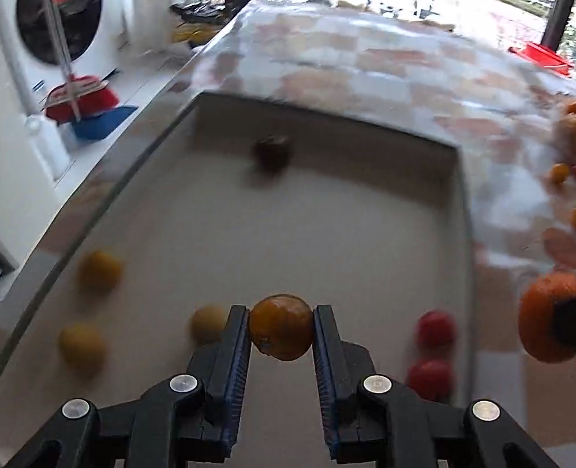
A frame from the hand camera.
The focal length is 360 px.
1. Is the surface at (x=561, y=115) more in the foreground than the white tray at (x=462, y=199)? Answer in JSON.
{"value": false}
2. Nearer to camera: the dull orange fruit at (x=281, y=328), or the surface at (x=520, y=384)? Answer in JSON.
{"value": "dull orange fruit at (x=281, y=328)"}
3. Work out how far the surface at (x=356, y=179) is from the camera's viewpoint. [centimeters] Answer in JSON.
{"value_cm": 25.6}
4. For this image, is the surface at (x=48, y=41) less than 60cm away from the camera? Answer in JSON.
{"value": false}
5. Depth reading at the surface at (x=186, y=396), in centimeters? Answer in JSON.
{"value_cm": 7.5}
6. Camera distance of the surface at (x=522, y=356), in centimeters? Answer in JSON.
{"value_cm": 17.5}
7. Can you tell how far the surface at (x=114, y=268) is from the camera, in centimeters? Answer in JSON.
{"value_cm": 18.1}
